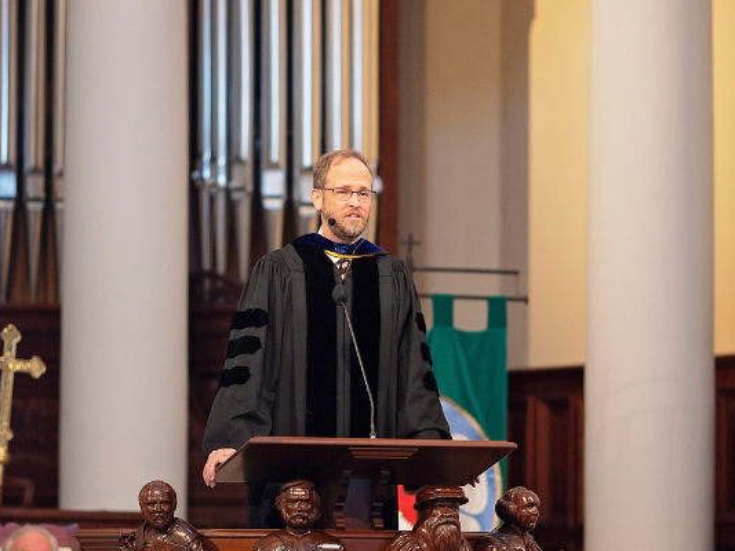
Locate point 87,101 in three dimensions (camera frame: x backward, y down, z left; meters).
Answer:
(-14.29, -0.93, 1.49)

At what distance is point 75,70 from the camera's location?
14.4 meters

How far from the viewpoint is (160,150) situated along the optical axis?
14.3 m

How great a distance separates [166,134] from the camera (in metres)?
14.3

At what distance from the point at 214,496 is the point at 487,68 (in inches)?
189

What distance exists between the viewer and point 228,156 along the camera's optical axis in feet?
54.0

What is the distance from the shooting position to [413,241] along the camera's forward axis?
59.3 ft

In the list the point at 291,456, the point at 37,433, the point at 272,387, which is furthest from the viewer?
the point at 37,433

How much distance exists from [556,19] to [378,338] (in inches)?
404

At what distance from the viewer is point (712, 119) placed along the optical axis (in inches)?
527

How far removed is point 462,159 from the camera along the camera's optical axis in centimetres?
1866

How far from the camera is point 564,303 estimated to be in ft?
57.4

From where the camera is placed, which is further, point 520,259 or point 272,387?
point 520,259

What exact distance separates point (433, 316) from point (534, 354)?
5.80 feet

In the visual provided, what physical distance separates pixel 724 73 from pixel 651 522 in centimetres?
423

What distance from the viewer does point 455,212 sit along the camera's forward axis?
731 inches

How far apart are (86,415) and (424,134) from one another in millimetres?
5419

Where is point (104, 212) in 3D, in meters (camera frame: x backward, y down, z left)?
(-14.09, -0.33, 1.39)

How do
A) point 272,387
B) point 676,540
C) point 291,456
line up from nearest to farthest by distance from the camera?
point 291,456 → point 272,387 → point 676,540

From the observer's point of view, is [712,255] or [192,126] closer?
[712,255]

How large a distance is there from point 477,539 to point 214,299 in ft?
29.0

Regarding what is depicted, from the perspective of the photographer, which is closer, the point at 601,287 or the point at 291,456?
the point at 291,456

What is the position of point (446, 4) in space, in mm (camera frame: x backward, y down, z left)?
(-18782, -1901, -552)
